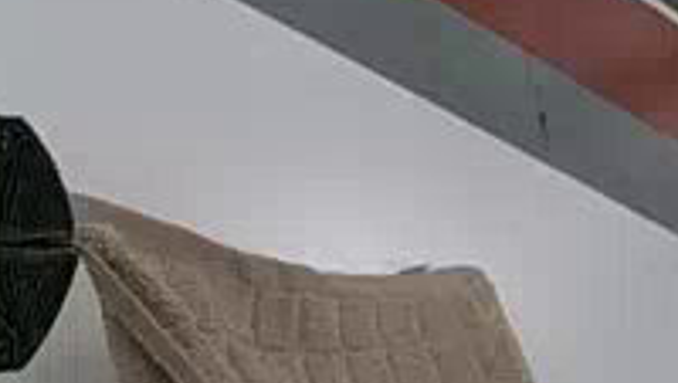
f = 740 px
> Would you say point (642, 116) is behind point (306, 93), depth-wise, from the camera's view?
yes
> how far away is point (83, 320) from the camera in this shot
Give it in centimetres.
30.1
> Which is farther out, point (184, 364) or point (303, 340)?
point (303, 340)
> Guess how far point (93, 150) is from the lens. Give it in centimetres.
34.4
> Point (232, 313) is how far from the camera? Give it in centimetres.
34.2
